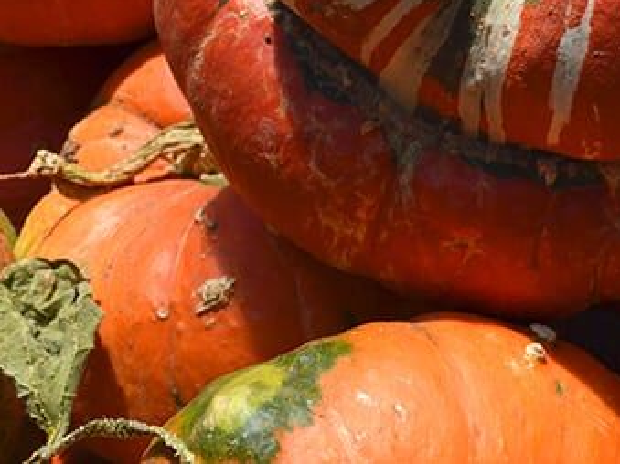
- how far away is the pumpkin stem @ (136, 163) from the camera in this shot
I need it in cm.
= 81.6
